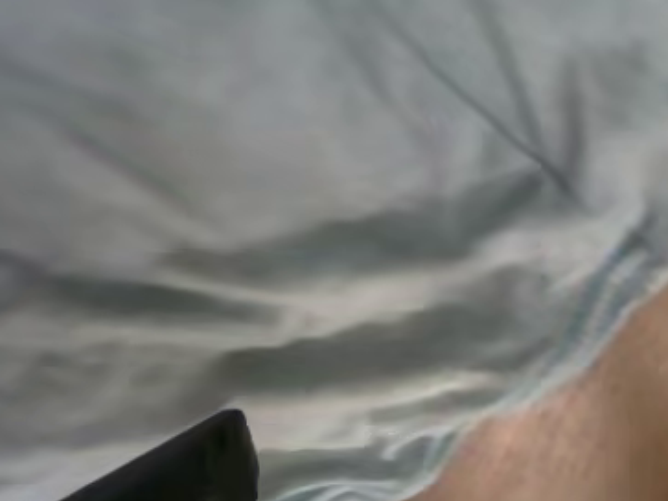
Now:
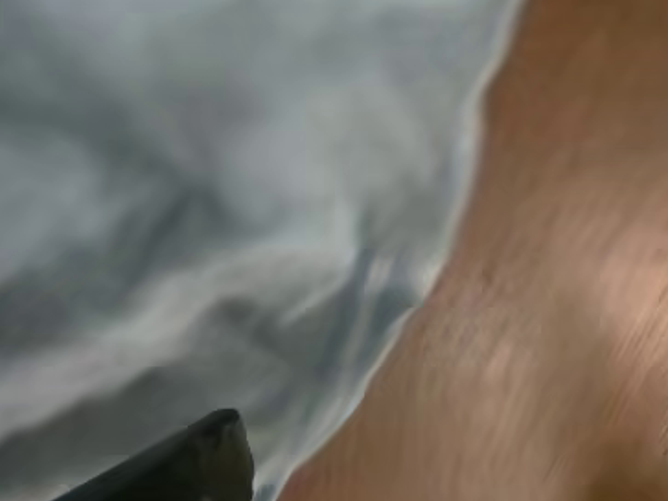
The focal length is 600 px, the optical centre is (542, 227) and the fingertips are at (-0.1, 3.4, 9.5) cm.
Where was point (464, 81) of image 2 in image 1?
out of view
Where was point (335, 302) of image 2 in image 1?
[587, 282]
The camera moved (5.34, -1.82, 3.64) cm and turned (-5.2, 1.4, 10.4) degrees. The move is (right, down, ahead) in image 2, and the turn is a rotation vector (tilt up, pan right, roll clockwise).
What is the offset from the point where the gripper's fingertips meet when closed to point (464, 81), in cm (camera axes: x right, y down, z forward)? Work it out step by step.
In image 1: out of view, so can't triangulate
Depth by eye ≈ 10.3 cm
Right of the camera = (x - centre x) × depth / focal length = (464 - 542) × 10.3 / 600 = -1.3 cm
Down from the camera = (y - centre y) × depth / focal length = (81 - 227) × 10.3 / 600 = -2.5 cm
Offset = (right, down, depth) - fingertips = (-1.3, -2.5, 10.3) - (-0.1, 3.4, 9.5) = (-1.2, -5.9, 0.8) cm
Between the fingers? no
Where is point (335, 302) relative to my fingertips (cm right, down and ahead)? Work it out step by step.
In image 1: (587, 282)
Lens distortion: small
Without the rotation = (587, 282) rotated by (5.2, -1.4, -10.4) degrees = (576, 220)
Parallax in x = 576 - 335 = 241 px
Pixels from centre = 576 - 542 = 34 px
Depth = (focal length × move right - pixels from centre × move ahead) / parallax = (600 × 5.34 - 34 × 3.64) / 241 = (3204 - 123.76) / 241 = 3080.24 / 241 = 12.8 cm
Right of the camera = (x - centre x) × depth / focal length = (335 - 542) × 12.8 / 600 = -4.4 cm
Down from the camera = (y - centre y) × depth / focal length = (302 - 227) × 12.8 / 600 = 1.6 cm
Offset = (right, down, depth) - fingertips = (-4.4, 1.6, 12.8) - (-0.1, 3.4, 9.5) = (-4.3, -1.8, 3.3) cm
Between the fingers? no
